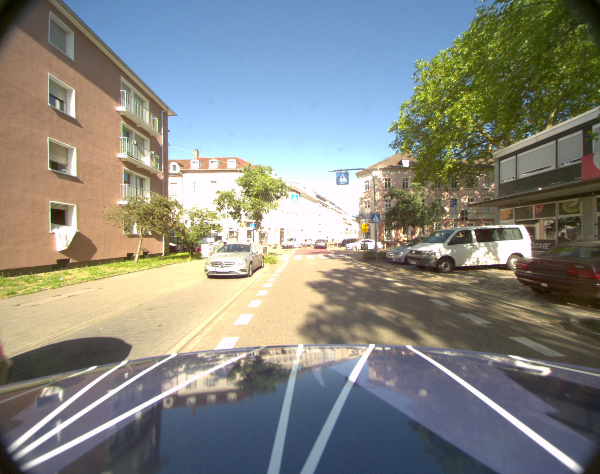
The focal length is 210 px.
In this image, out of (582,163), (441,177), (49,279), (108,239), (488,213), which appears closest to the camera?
(49,279)

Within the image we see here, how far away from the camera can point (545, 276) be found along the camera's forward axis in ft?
15.9

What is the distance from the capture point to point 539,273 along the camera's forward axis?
4961mm

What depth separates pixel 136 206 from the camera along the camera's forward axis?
1170cm

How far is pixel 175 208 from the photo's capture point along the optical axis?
12.5m

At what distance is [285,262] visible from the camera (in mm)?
15119

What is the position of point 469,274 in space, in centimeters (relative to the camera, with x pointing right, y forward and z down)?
(687, 862, 144)

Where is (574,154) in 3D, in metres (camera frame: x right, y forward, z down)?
(13.74, 10.58, -4.25)

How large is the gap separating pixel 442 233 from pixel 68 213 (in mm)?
17639

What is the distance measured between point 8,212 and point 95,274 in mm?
3532

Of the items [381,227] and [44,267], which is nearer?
[44,267]

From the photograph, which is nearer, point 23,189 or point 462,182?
point 23,189

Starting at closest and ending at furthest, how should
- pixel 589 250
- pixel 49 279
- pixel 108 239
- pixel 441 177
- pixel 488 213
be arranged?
pixel 589 250, pixel 49 279, pixel 108 239, pixel 441 177, pixel 488 213

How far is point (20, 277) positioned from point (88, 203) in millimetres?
4201

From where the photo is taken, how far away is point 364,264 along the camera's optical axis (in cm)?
1248

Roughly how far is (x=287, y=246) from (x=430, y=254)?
25.4 meters

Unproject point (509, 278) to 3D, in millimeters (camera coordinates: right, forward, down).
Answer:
(7594, 7698, 1430)

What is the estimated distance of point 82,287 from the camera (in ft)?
23.8

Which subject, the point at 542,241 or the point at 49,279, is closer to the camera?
the point at 49,279

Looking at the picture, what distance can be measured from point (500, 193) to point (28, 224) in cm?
2549

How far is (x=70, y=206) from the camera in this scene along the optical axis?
33.0 ft

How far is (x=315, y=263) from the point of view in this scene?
1279 cm

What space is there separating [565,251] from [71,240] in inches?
697
